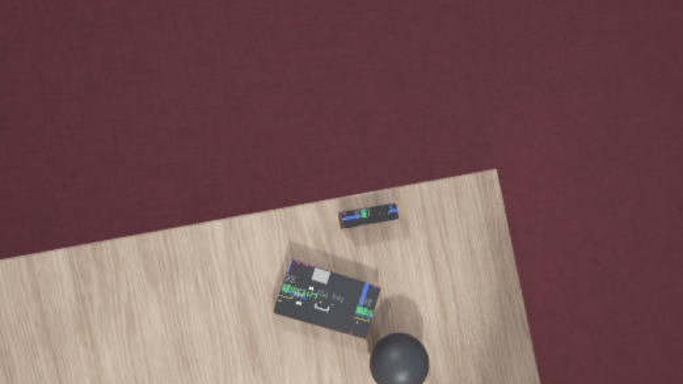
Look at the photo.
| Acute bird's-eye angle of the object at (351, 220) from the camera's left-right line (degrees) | 10 |
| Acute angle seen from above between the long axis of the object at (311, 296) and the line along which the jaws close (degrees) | 20 |
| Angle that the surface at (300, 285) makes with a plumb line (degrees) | 90 |
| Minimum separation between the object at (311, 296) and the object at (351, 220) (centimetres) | 4 |
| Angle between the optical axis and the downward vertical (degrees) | 13 |
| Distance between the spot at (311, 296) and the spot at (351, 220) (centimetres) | 8 |
